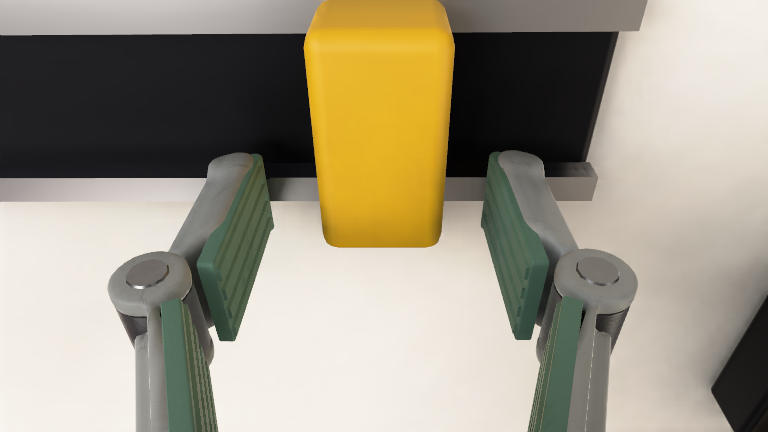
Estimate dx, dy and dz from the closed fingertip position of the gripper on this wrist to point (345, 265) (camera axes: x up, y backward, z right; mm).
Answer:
(-18, -51, -12)

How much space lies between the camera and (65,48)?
0.133 m

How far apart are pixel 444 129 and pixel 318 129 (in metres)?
0.027

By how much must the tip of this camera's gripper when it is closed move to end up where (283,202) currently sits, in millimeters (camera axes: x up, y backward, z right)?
(4, -34, -31)

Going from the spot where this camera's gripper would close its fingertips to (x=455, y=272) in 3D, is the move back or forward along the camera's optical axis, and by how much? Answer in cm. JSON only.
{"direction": "forward", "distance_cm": 5.2}

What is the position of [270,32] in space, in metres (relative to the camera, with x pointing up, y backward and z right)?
(0.043, -0.122, -0.027)

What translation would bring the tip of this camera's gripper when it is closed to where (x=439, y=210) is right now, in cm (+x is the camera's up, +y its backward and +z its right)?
(0.1, 1.2, 1.5)

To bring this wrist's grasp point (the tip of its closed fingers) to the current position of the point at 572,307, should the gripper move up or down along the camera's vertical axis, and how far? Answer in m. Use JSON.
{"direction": "down", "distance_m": 0.017}

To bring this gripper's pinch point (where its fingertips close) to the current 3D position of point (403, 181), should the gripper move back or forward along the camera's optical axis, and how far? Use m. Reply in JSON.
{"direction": "back", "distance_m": 0.019}

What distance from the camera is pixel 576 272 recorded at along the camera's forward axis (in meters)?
0.099

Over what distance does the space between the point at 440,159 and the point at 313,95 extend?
0.031 meters

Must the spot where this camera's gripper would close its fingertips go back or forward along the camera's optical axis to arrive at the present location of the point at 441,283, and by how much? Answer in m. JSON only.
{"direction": "forward", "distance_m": 0.056}

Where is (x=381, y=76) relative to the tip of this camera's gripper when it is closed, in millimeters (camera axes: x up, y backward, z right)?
(27, 33, 2)

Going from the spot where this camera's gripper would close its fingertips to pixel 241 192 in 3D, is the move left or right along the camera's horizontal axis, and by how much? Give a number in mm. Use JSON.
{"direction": "left", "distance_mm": 32}

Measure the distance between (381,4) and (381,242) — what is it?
0.055 m

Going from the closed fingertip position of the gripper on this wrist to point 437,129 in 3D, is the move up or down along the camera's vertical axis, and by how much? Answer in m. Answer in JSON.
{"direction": "up", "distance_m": 0.018}

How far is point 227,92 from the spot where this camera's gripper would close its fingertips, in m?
0.051

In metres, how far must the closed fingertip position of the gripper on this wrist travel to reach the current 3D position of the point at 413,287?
0.064

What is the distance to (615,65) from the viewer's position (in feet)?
0.466

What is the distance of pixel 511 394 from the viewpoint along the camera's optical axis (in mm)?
232
